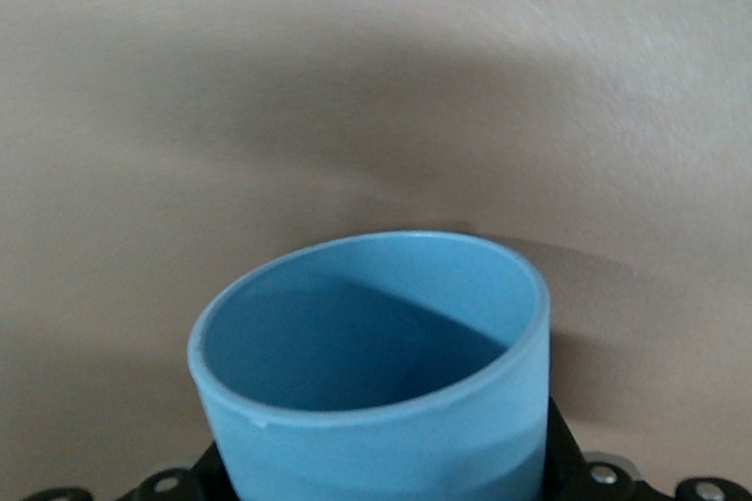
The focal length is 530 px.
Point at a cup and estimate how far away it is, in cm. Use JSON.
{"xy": [369, 370], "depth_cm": 15.6}
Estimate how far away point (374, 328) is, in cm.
15.5
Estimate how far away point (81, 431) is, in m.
0.190
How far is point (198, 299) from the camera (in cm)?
17.1
